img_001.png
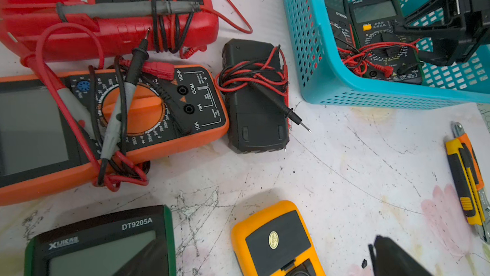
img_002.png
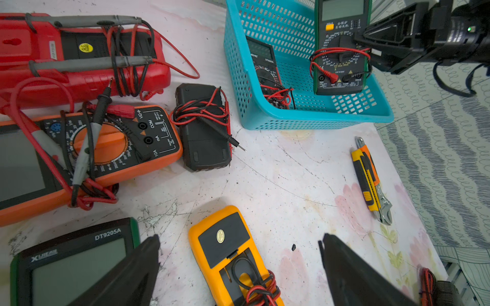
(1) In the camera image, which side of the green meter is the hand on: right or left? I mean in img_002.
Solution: Right
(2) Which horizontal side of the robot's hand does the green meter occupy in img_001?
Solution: Left
